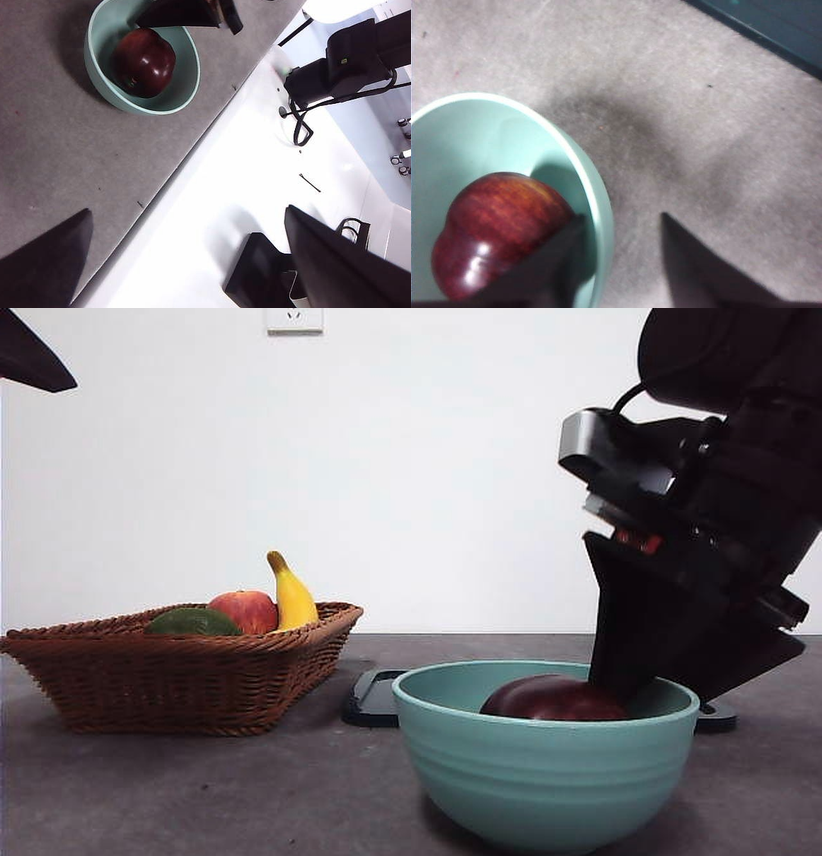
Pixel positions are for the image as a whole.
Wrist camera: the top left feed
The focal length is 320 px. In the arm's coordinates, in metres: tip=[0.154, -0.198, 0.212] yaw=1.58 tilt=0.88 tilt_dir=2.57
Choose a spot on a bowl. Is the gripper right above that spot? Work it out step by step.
Bowl: at (97, 71)
Spot straight below the gripper: (64, 237)
Offset right in the image ≈ -0.005 m (measured parallel to the ground, though from here the point appears right of the landing spot)
Offset up in the image ≈ 0.130 m
Image right, in the arm's axes = (cos(yaw), sin(yaw)) = (cos(1.58), sin(1.58)) = (-0.009, 1.000)
Image up, in the arm's axes = (-sin(yaw), cos(yaw)) = (-1.000, -0.009)
Move = offset right * image right + offset up * image up = -0.005 * (-0.009, 1.000) + 0.130 * (-1.000, -0.009) = (-0.130, -0.006) m
New position = tip + move = (0.154, -0.198) + (-0.130, -0.006) = (0.024, -0.204) m
Distance to move = sqrt((-0.130)^2 + (-0.006)^2) = 0.130 m
Lined up (within 0.02 m)? 0.130 >= 0.02, so no
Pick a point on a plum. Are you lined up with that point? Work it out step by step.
Plum: at (144, 61)
Spot straight below the gripper: (64, 237)
Offset right in the image ≈ 0.039 m
Offset up in the image ≈ 0.159 m
Image right, in the arm's axes = (cos(yaw), sin(yaw)) = (cos(1.58), sin(1.58)) = (-0.009, 1.000)
Image up, in the arm's axes = (-sin(yaw), cos(yaw)) = (-1.000, -0.009)
Move = offset right * image right + offset up * image up = 0.039 * (-0.009, 1.000) + 0.159 * (-1.000, -0.009) = (-0.159, 0.038) m
New position = tip + move = (0.154, -0.198) + (-0.159, 0.038) = (-0.005, -0.160) m
Distance to move = sqrt((-0.159)^2 + 0.038^2) = 0.163 m
Lined up (within 0.02 m)? 0.163 >= 0.02, so no
